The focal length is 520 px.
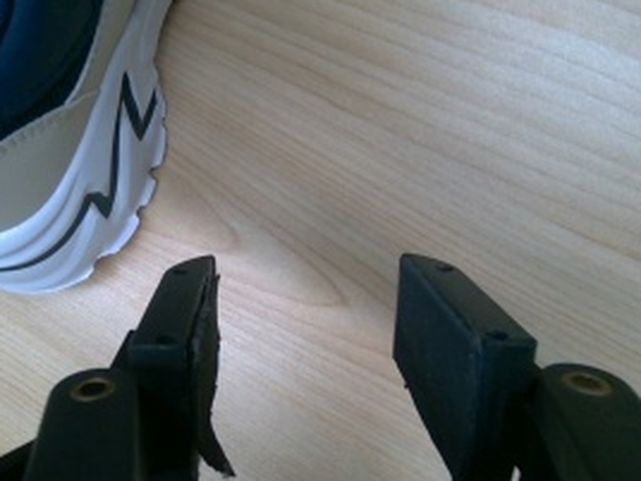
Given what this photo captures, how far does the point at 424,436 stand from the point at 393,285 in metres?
0.049

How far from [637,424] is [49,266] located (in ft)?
0.469

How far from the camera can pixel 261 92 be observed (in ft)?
0.553

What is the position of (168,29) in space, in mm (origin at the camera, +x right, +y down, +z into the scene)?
(-51, -70, 170)

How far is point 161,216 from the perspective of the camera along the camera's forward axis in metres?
0.171

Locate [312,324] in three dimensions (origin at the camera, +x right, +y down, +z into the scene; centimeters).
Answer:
(-0.3, 2.7, 16.8)

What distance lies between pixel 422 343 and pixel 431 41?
0.109 meters

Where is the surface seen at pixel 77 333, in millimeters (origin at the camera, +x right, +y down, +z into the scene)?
(-85, 33, 173)

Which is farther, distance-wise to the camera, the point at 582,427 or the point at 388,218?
the point at 388,218

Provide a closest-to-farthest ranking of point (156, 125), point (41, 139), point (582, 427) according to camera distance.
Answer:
point (582, 427), point (41, 139), point (156, 125)

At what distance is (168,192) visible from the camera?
6.71 inches

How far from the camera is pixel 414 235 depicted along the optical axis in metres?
0.166

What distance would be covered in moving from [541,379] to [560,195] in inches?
4.11

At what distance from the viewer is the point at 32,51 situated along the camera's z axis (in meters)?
0.100

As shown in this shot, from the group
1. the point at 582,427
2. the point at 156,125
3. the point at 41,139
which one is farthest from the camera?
the point at 156,125

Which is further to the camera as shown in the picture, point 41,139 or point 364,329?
point 364,329

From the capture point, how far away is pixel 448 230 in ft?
0.542

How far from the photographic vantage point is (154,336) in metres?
0.073

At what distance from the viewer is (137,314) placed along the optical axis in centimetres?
17.1

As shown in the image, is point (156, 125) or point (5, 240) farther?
point (156, 125)

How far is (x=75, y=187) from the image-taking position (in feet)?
0.443

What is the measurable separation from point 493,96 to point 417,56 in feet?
0.086

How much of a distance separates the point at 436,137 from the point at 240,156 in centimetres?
6.2
